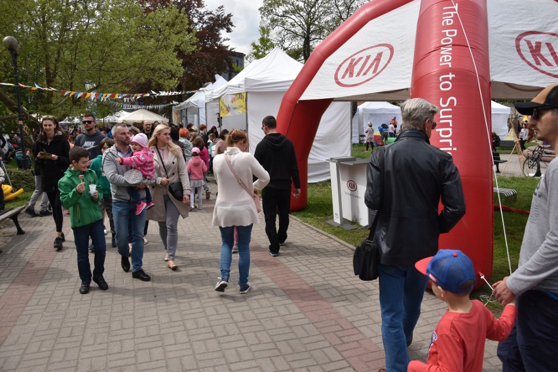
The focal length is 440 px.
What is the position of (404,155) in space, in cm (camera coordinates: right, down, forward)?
(81, -20, 285)

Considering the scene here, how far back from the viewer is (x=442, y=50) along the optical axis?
4.86 m

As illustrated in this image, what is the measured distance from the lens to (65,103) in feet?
55.6

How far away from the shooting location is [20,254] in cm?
696

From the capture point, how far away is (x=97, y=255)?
5.20m

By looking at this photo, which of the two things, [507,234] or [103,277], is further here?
[507,234]

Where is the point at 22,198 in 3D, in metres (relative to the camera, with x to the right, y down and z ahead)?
(-6.97, 0.33, 12.03)

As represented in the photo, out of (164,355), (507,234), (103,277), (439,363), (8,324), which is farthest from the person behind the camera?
(507,234)

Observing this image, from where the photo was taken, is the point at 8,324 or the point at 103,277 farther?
the point at 103,277

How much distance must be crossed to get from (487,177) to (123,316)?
13.1 ft

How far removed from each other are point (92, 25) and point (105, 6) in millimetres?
814

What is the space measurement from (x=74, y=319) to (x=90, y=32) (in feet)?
45.3

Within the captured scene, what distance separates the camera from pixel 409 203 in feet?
9.42

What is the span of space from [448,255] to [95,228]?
418cm

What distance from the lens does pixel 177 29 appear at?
2166 centimetres

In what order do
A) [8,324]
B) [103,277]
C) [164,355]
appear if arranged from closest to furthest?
1. [164,355]
2. [8,324]
3. [103,277]

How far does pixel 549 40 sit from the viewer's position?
19.0 ft

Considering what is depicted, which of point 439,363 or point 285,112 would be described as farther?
point 285,112

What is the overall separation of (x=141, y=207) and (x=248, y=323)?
2104mm

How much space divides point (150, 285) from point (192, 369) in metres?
2.08

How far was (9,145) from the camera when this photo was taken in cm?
2077

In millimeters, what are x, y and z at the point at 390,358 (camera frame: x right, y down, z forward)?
(751, 1167, 2992)

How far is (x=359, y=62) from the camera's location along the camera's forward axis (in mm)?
7023
